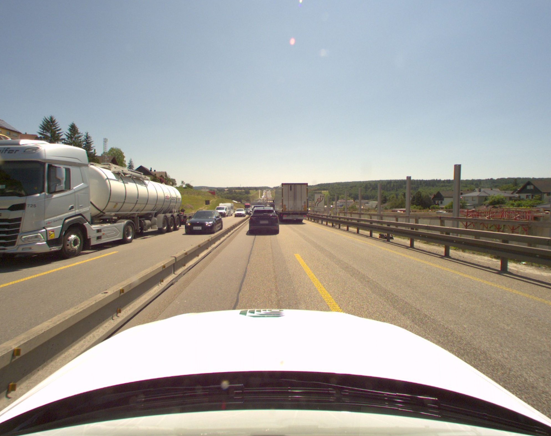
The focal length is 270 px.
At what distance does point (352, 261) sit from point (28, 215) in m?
9.54

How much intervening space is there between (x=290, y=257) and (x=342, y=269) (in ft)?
6.08

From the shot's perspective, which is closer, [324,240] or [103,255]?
[103,255]

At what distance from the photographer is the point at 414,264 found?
7529 millimetres

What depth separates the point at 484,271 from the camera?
22.3 ft

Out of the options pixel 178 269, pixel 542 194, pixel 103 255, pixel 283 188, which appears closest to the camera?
pixel 178 269

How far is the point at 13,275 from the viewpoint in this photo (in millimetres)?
5975

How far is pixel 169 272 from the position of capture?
542 centimetres

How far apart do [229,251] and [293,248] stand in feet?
7.83

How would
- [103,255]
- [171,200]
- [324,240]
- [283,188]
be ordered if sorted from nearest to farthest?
1. [103,255]
2. [324,240]
3. [171,200]
4. [283,188]

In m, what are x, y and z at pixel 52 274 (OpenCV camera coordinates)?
(-5.34, 1.32, 6.15)

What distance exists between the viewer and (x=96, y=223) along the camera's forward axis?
953 centimetres

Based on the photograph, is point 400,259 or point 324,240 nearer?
point 400,259

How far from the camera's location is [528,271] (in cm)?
683

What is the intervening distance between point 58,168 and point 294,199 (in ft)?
67.7

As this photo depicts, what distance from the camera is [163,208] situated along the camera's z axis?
17.1 meters

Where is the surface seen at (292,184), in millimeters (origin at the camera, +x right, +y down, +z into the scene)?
(1611, -3262, 26563)

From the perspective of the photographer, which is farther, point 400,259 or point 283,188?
point 283,188

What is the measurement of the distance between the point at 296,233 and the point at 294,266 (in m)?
9.63

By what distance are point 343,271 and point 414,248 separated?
5.13m

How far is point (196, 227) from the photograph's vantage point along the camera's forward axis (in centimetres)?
1621

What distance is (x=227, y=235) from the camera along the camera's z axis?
45.4ft

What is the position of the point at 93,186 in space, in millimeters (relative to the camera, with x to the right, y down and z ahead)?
(-6528, -1099, 9177)
